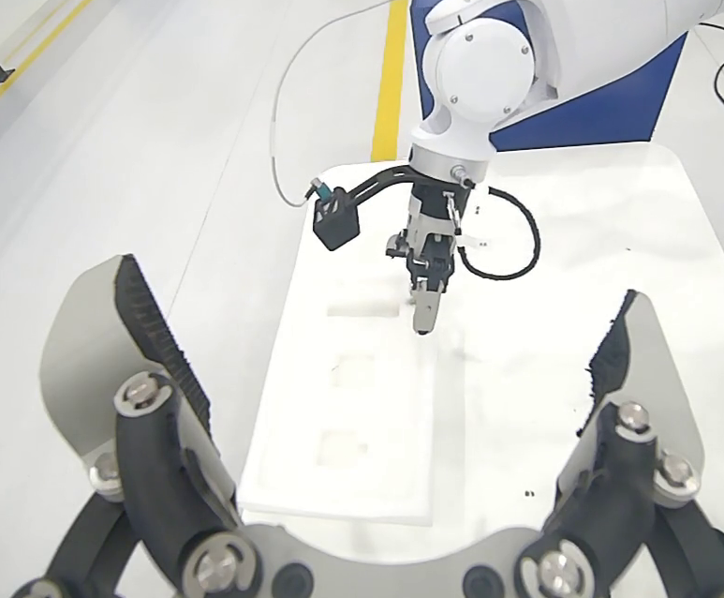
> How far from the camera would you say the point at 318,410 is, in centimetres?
52 cm
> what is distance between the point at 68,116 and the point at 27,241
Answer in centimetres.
89 cm
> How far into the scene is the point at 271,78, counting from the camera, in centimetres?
214 cm
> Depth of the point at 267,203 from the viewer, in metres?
1.66 m
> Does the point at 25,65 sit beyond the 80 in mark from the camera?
yes
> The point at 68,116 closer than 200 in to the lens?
yes
